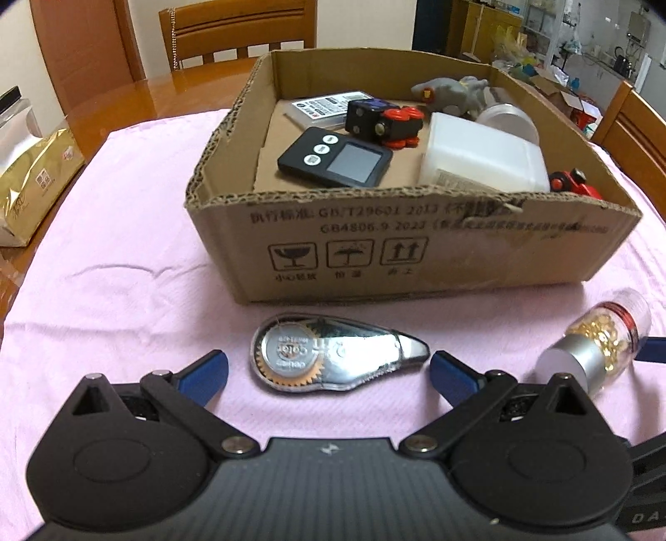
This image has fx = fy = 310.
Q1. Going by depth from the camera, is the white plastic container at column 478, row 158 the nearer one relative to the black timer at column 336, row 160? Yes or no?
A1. Yes.

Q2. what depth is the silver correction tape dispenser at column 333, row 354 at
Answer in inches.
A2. 5.6

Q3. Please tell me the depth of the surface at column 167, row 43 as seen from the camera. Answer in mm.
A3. 502

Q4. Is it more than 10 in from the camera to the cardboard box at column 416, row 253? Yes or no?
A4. No.

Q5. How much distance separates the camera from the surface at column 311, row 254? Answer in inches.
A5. 5.2

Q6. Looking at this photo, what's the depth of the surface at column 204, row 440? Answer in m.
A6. 0.060

